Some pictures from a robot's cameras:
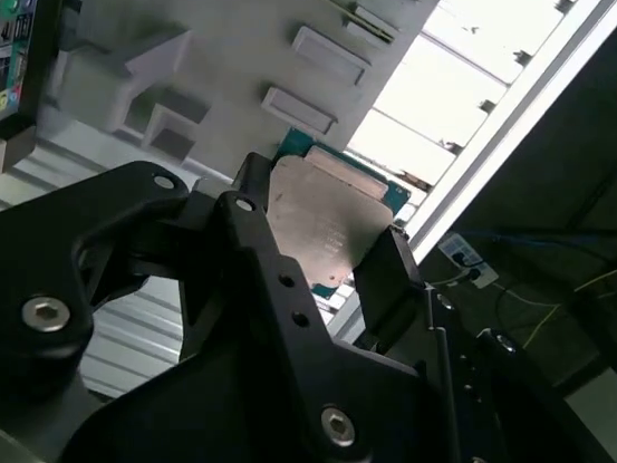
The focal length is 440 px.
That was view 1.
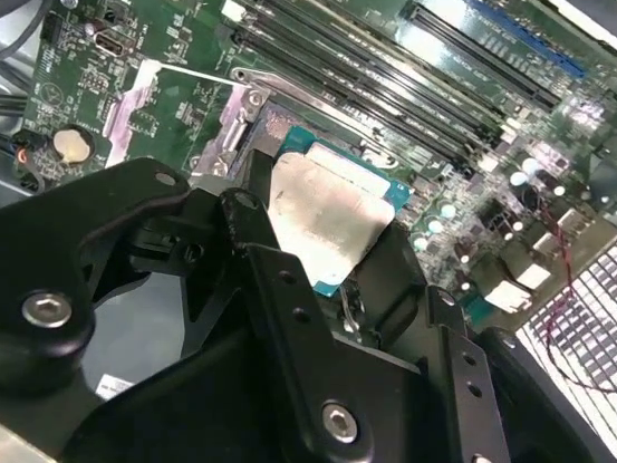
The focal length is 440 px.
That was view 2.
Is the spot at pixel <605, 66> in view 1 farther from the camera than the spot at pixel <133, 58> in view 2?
yes

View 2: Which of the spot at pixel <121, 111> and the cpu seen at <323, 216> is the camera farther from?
spot at pixel <121, 111>

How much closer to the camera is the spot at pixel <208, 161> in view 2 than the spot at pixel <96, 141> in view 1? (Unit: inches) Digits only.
4.5

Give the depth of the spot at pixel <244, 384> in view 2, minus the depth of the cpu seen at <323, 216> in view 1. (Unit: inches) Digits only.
-3.0

